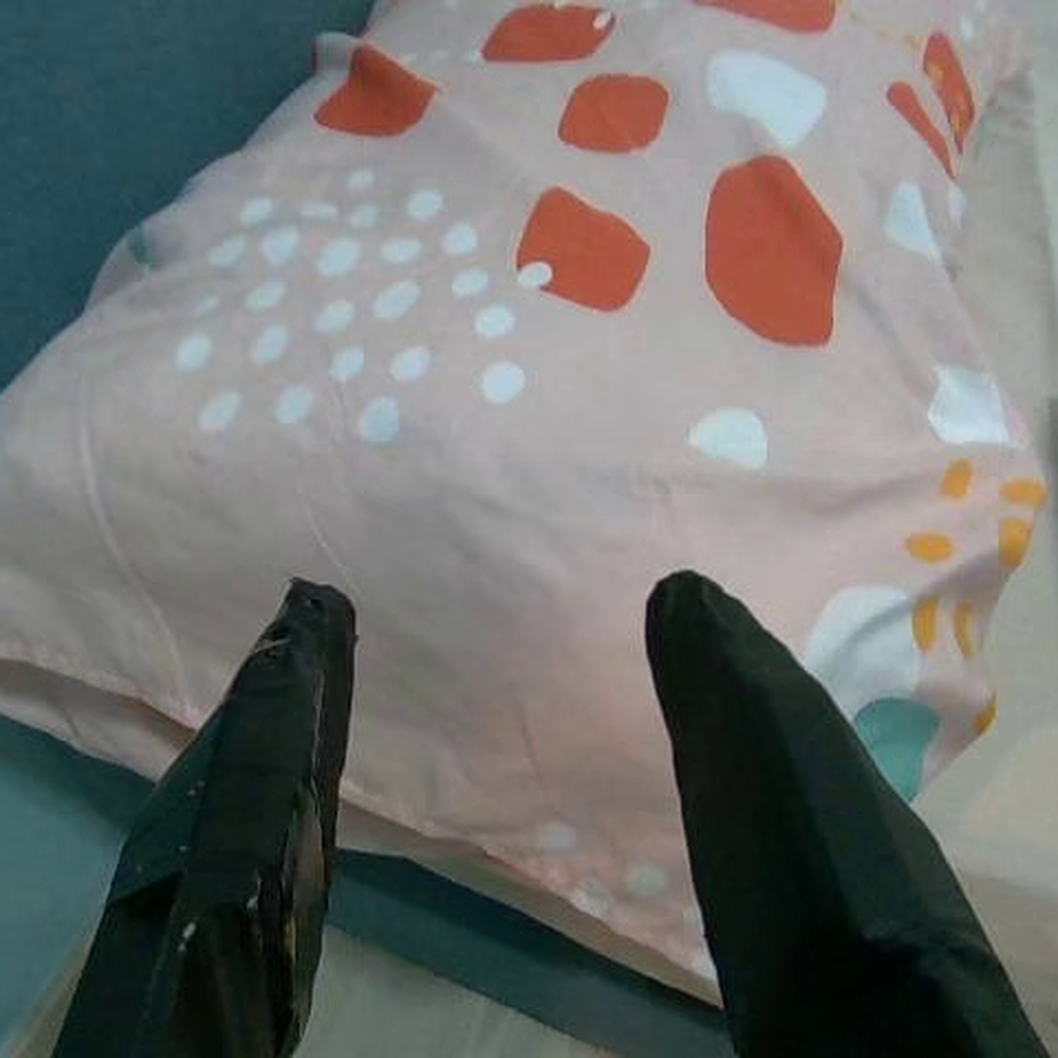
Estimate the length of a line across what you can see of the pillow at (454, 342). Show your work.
Real size ~ 31.7 cm
Opposite edges: (146, 220), (1019, 566)
Size in pixels = sqrt((1019 - 146)**2 + (566 - 220)**2) = 939 px
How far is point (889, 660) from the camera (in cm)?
25.4
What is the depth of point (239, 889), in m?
0.062
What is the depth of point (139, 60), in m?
0.399
